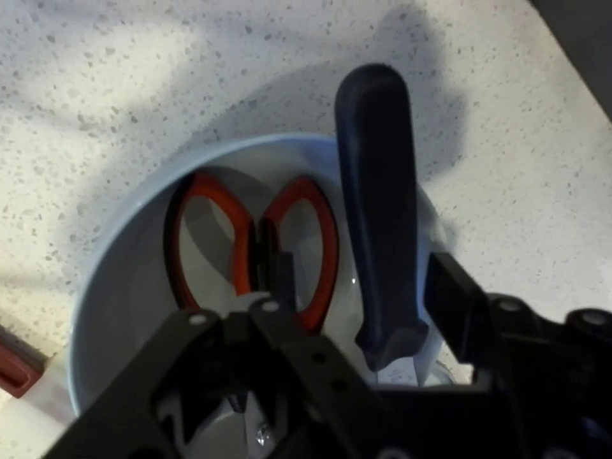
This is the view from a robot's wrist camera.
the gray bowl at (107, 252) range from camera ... 16.6 cm
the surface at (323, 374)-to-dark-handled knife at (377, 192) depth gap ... 9.5 cm
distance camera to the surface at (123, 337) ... 21.6 cm
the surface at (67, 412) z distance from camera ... 22.6 cm
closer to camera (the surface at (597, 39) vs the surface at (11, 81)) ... The surface at (11, 81)
